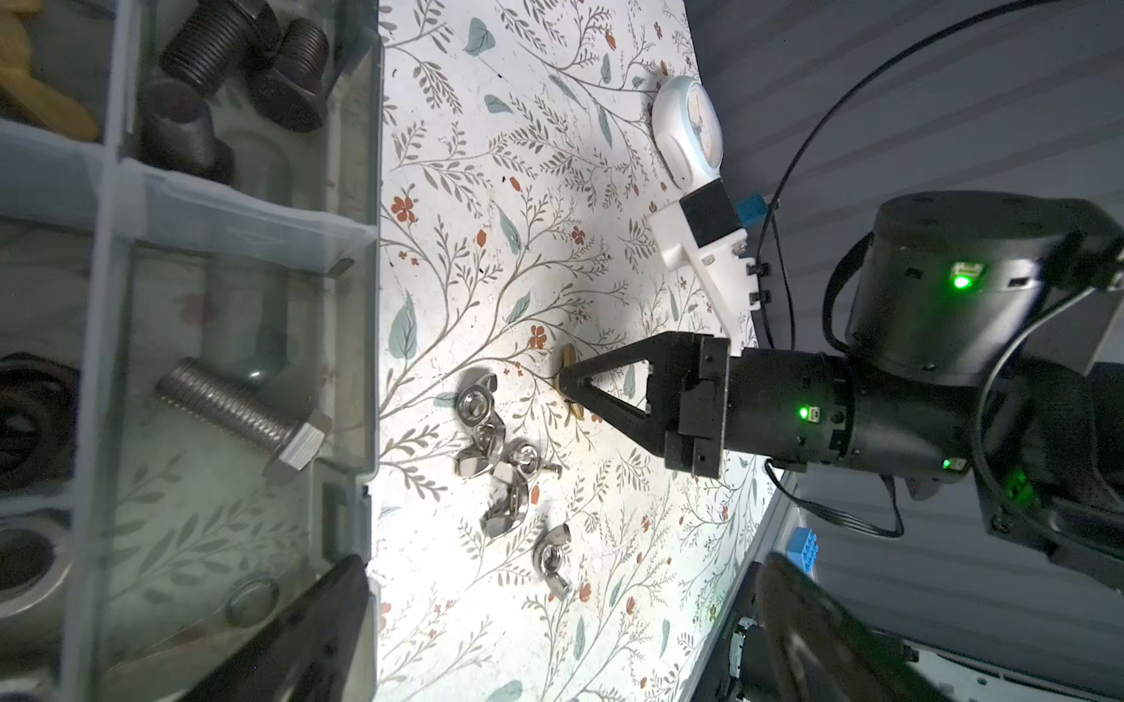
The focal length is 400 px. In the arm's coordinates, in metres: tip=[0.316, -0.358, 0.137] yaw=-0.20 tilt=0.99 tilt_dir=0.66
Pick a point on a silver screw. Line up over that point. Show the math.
Silver screw: at (216, 398)
Where the gripper would land: (366, 519)
Offset right in the picture ~ -0.060 m
Offset up in the picture ~ 0.044 m
Picture right, in the arm's axes = (cos(yaw), sin(yaw)) = (cos(-0.20), sin(-0.20)) = (0.980, -0.199)
Picture up, in the arm's axes = (-sin(yaw), cos(yaw)) = (0.199, 0.980)
Move = offset right * picture right + offset up * picture up = -0.060 * (0.980, -0.199) + 0.044 * (0.199, 0.980) = (-0.050, 0.055) m
Goal = tip + move = (0.316, -0.358) + (-0.050, 0.055) = (0.266, -0.303) m
Distance to move = sqrt((-0.050)**2 + 0.055**2) = 0.074 m
Lined up before the move (within 0.02 m)? 0.074 >= 0.02, so no
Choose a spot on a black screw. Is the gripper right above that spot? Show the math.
Black screw: at (232, 30)
Where the gripper would land: (366, 519)
Offset right in the picture ~ -0.075 m
Offset up in the picture ~ 0.167 m
Picture right, in the arm's axes = (cos(yaw), sin(yaw)) = (cos(-0.20), sin(-0.20)) = (0.980, -0.199)
Picture up, in the arm's axes = (-sin(yaw), cos(yaw)) = (0.199, 0.980)
Move = offset right * picture right + offset up * picture up = -0.075 * (0.980, -0.199) + 0.167 * (0.199, 0.980) = (-0.040, 0.179) m
Goal = tip + move = (0.316, -0.358) + (-0.040, 0.179) = (0.276, -0.179) m
Distance to move = sqrt((-0.040)**2 + 0.179**2) = 0.183 m
Lined up (within 0.02 m)? 0.183 >= 0.02, so no
